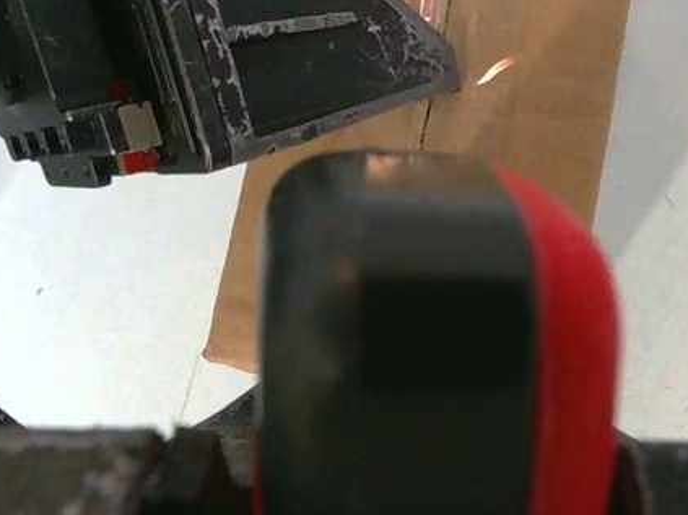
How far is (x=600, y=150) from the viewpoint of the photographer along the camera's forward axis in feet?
0.598

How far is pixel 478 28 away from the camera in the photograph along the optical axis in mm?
189

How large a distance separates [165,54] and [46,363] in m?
0.243

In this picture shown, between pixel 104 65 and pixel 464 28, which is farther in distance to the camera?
pixel 464 28

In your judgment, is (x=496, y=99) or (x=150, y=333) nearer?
(x=496, y=99)

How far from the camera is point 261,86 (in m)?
0.150

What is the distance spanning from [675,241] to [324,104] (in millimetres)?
196

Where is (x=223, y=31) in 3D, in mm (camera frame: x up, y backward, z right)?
(46, -143, -24)

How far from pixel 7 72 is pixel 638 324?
0.810 ft

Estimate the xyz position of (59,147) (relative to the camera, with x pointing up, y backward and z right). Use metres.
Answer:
(0.024, -0.159, -0.062)

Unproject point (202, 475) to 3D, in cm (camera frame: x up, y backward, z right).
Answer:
(-1.3, -4.3, -0.8)

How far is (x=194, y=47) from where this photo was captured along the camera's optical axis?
131mm

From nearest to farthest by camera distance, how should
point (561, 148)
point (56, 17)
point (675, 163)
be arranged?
point (56, 17) → point (561, 148) → point (675, 163)

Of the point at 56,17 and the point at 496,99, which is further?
the point at 496,99

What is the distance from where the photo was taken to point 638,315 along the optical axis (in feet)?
0.942

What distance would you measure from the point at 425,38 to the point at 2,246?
25.4 centimetres

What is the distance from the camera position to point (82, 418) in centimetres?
33.1

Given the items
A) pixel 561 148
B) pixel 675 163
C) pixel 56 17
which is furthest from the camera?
pixel 675 163

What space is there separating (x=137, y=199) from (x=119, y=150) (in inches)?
7.83

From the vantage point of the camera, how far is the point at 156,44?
0.135 m

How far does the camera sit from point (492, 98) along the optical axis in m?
0.187

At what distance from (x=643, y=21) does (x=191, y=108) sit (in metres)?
0.243

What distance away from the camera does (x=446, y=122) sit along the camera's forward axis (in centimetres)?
18.9
